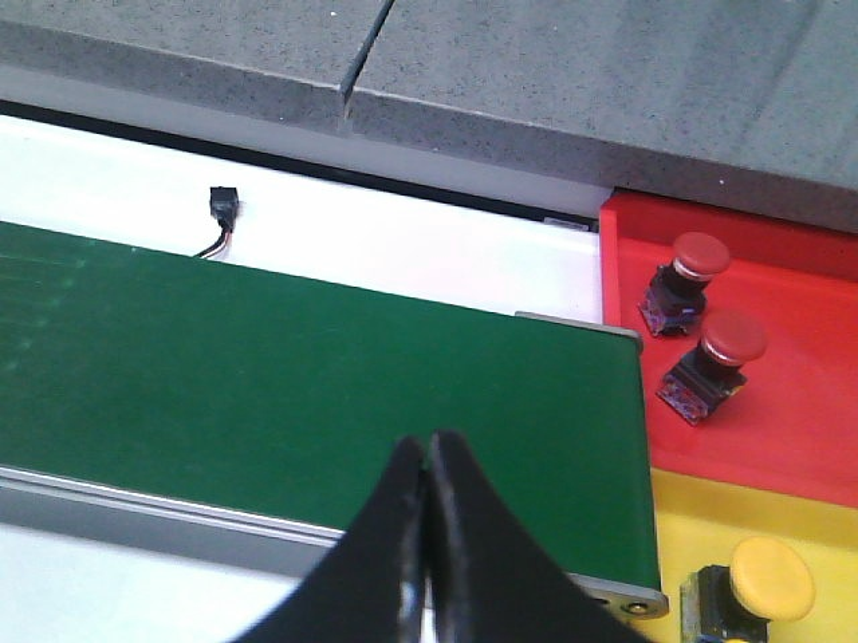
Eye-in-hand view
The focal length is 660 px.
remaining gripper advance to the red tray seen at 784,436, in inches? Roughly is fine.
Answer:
11 inches or so.
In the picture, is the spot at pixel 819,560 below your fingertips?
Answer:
Yep.
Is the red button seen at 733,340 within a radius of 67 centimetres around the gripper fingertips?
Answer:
Yep.
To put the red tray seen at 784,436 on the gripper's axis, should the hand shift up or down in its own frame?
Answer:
Move down.
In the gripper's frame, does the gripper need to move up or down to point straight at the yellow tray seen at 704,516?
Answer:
Move down.
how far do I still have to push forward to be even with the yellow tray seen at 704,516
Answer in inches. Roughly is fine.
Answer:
9 inches from the fingertips.
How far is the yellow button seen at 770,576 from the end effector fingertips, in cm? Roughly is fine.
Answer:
Looks like 25 centimetres.
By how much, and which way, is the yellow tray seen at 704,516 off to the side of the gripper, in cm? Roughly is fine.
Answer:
That's 16 centimetres right.
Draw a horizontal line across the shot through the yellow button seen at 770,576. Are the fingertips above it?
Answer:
Yep.
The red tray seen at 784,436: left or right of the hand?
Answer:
Going by the photo, right.
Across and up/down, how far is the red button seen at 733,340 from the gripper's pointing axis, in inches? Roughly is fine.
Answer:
You'd move 7 inches right and 3 inches down.
